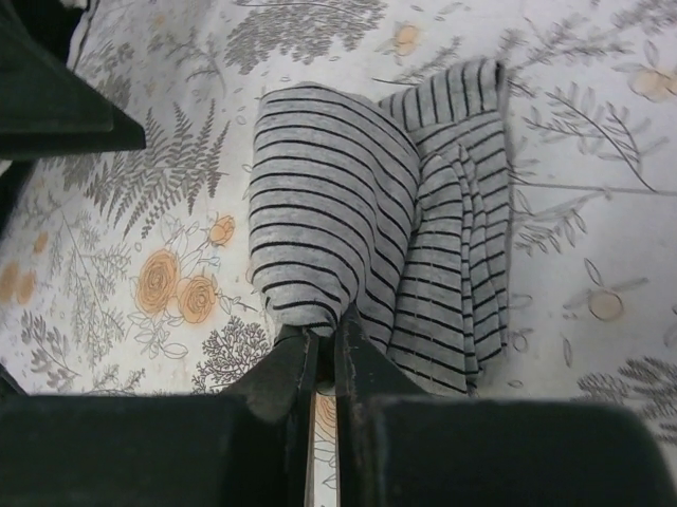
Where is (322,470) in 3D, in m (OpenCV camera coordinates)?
(-0.004, 0.048, 0.099)

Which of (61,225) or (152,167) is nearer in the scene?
(152,167)

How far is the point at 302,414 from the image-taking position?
0.07 metres

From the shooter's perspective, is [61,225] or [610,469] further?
[61,225]

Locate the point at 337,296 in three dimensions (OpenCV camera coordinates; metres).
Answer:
(0.000, 0.011, 0.123)

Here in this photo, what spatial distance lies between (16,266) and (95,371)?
0.18 meters

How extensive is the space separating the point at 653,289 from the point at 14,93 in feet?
0.75

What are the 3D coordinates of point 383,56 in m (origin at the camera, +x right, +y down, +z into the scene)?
(0.021, -0.095, 0.221)

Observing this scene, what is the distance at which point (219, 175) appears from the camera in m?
0.26

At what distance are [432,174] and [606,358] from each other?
8.2 cm

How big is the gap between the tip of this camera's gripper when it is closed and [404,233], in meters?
0.04

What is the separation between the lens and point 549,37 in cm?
17.7

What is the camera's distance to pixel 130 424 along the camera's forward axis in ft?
0.11

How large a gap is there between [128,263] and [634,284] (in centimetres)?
27.2

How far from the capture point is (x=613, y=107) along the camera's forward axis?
0.16m

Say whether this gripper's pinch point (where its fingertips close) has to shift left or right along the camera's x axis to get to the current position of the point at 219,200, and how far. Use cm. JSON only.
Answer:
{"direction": "left", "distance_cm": 6.4}

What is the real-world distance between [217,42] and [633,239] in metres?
0.27

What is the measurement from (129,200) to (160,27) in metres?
0.15

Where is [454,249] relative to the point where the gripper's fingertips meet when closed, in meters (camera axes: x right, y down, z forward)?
(0.043, -0.021, 0.008)

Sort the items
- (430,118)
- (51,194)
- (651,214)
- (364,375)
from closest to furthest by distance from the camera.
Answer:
1. (364,375)
2. (651,214)
3. (430,118)
4. (51,194)

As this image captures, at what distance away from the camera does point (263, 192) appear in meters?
0.14

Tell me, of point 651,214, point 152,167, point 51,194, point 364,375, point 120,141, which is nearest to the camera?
point 364,375

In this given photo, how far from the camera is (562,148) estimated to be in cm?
16.3

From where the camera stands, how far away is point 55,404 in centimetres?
3.4

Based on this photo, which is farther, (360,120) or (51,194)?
(51,194)

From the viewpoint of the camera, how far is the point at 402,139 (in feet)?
0.54

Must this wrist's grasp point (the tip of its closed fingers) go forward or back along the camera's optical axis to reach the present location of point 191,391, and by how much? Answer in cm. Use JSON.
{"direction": "forward", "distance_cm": 8.0}
